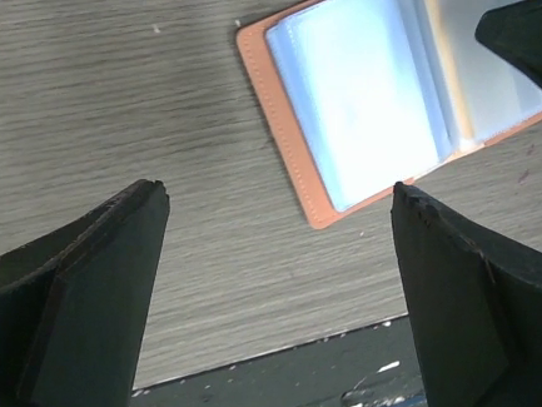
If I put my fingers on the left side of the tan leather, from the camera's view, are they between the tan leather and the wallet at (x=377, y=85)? no
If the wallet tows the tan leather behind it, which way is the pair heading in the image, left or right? right
